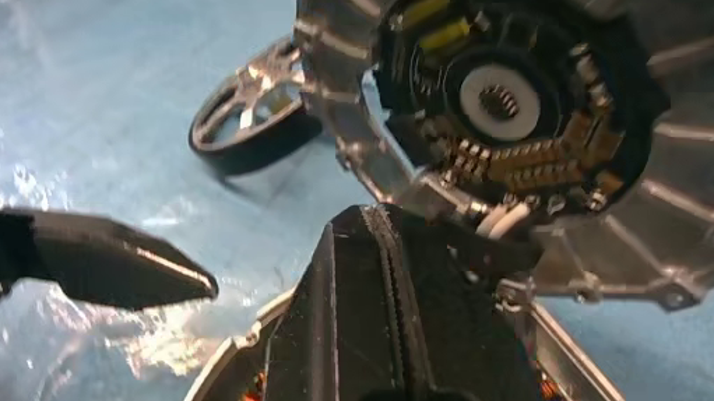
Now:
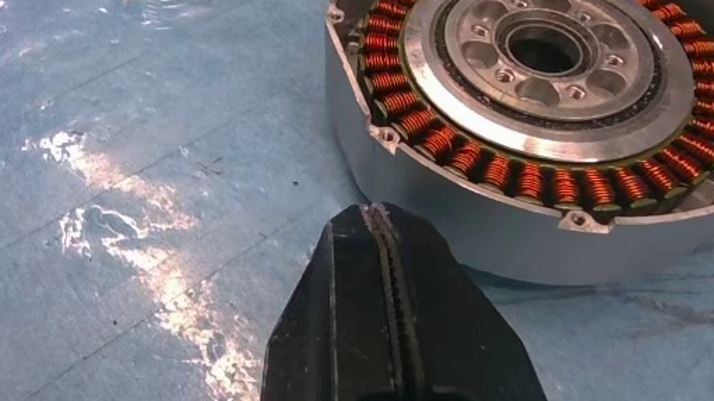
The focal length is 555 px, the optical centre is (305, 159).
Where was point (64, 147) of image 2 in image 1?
out of view
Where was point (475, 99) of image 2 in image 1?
out of view
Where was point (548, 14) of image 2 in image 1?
out of view
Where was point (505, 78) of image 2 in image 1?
out of view
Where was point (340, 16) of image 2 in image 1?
out of view
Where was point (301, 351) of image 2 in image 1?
on the gripper
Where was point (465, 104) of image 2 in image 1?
out of view
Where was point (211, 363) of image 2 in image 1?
out of view
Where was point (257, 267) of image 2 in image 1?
out of view
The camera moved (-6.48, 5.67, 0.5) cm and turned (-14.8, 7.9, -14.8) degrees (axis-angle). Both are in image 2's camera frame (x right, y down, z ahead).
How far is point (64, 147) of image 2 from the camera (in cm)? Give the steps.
In image 1: out of view, so can't triangulate
Depth by eye ≈ 13.8 cm
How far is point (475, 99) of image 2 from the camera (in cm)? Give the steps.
In image 1: out of view, so can't triangulate
Depth by eye ≈ 11.2 cm
